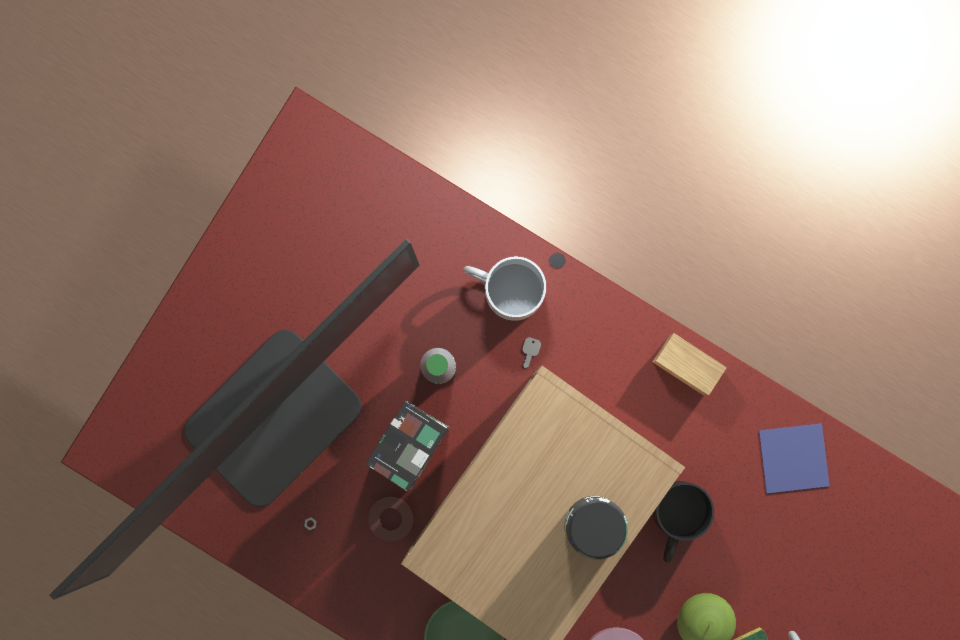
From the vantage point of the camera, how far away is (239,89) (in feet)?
12.117

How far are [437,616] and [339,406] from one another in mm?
331

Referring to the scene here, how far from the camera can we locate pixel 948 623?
3030 millimetres

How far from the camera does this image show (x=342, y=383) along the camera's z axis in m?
3.036

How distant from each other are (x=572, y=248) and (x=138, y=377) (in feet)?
3.064

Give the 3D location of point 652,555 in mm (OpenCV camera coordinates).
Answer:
(248, 338, 3034)

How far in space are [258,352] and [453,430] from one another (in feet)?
0.992

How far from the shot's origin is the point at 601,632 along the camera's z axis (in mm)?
3009

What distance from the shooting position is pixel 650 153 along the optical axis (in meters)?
3.688

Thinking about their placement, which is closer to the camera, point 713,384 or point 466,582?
point 466,582

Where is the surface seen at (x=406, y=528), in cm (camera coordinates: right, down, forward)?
(-10.5, 29.8, 301.7)

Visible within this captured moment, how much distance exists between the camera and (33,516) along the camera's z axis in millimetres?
3659

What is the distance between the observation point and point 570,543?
103.94 inches

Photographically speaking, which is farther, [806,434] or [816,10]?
[816,10]

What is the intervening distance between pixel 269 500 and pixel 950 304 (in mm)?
1325

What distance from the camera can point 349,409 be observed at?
303.4 centimetres

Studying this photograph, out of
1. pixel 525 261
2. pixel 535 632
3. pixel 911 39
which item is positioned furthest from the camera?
pixel 911 39
